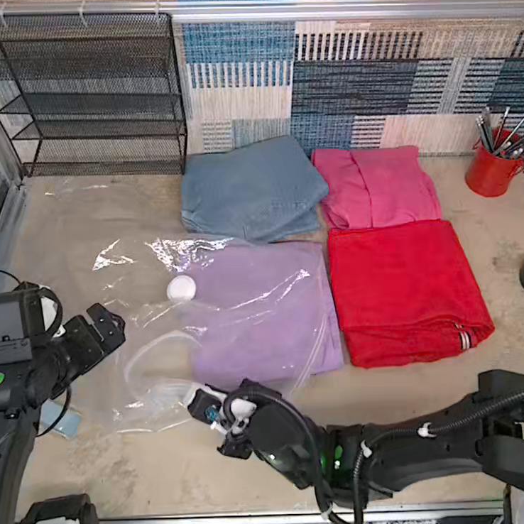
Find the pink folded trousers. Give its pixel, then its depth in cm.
(365, 188), 109.7 cm
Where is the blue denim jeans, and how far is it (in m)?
(268, 190), 1.116 m
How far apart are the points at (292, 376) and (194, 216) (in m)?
0.365
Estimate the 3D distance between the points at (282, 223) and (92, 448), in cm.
51.7
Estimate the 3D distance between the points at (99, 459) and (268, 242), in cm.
47.8
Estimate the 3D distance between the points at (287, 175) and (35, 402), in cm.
70.0
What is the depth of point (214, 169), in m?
1.148
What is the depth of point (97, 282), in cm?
97.0
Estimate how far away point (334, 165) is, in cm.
116.7
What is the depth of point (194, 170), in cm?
113.3
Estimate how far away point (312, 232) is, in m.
1.107
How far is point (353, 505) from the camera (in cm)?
58.8
